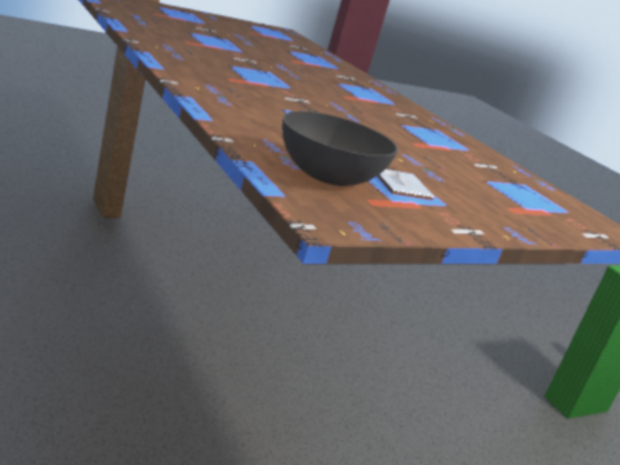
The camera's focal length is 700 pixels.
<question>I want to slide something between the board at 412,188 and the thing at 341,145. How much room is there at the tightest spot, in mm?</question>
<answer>31</answer>
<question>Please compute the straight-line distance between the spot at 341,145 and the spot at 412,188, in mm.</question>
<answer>145</answer>
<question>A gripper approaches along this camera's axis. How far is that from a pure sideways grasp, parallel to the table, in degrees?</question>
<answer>23</answer>
